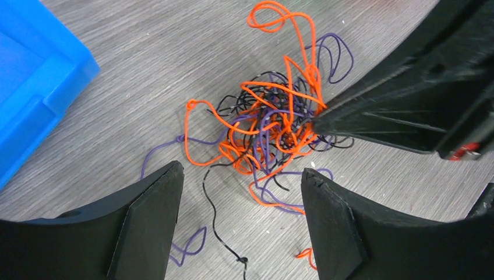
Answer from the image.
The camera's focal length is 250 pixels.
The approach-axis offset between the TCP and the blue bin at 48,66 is 4.5 cm.
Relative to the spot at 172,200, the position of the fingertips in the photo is higher.
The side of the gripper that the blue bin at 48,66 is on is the left.
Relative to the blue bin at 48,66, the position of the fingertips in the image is lower.
